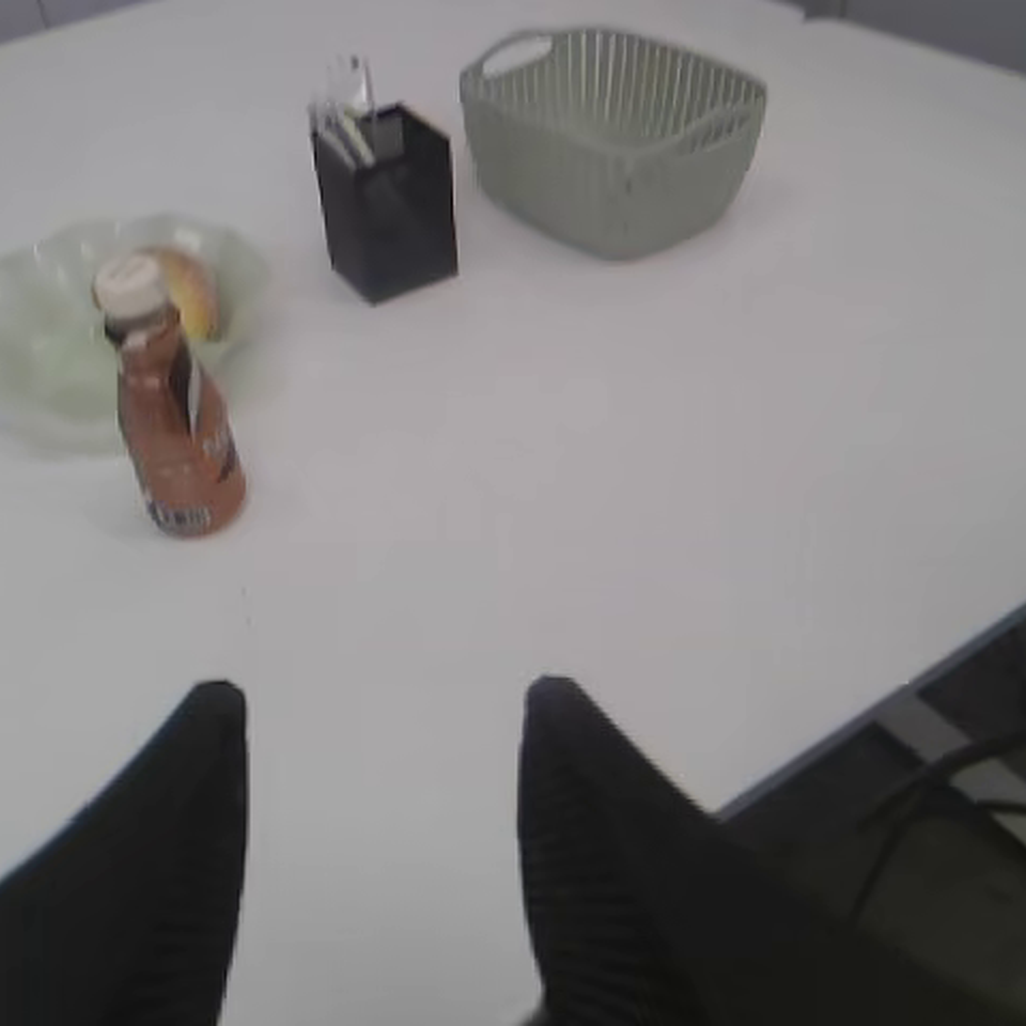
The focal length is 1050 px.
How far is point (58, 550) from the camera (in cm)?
59.7
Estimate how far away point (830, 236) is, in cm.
73.3
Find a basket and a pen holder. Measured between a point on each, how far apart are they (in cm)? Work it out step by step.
Basket: pixel (586, 169), depth ≈ 70.7 cm
Pen holder: pixel (387, 212), depth ≈ 69.8 cm
Gap in the image plane ≈ 13.7 cm
Depth gap = 70.7 - 69.8 = 0.9 cm
Straight-line distance = √(gap in the image plane² + depth gap²) = √(13.7² + 0.9²) = 13.7 cm
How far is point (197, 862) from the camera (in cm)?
9.4
